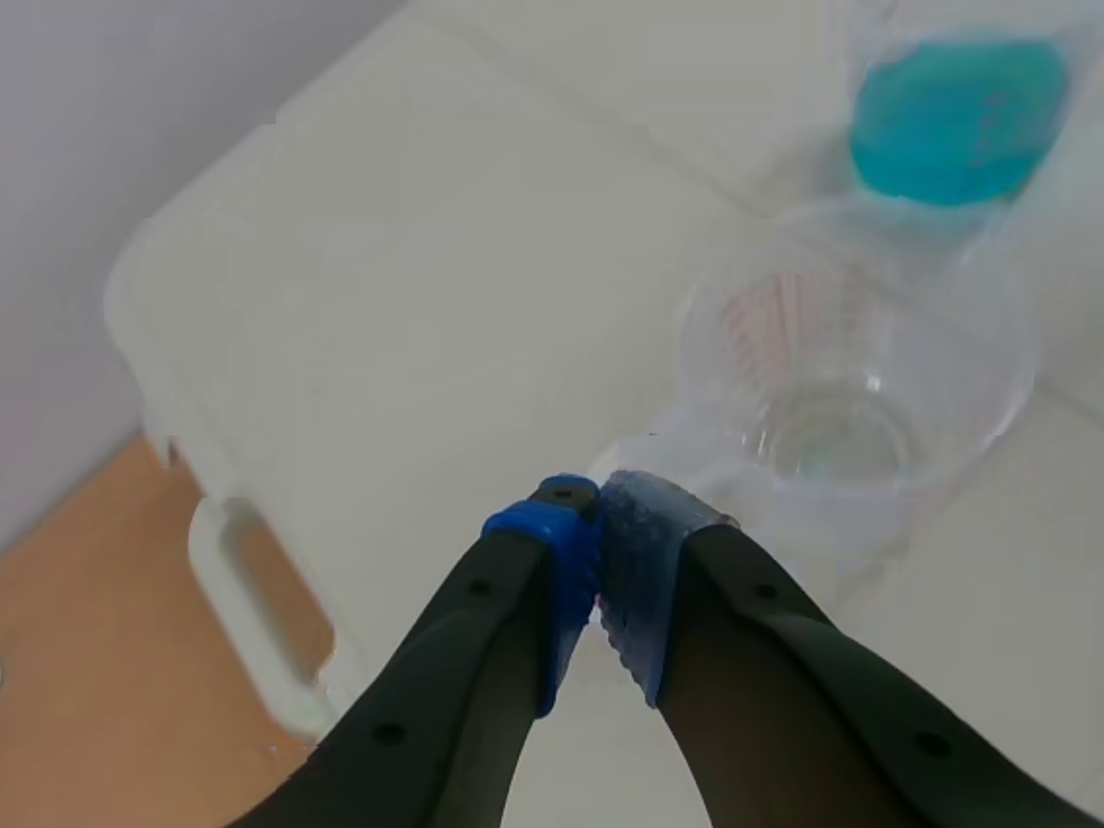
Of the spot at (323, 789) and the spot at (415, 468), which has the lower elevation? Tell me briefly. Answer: Of the spot at (323, 789) and the spot at (415, 468), the spot at (415, 468) is lower.
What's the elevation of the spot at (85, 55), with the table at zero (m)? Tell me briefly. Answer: Relative to the table, the height of the spot at (85, 55) is 0.034 m.
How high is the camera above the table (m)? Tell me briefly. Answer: The lens's height over the table is 0.275 m.
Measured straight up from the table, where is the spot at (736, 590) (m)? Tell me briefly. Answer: Relative to the table, the height of the spot at (736, 590) is 0.185 m.
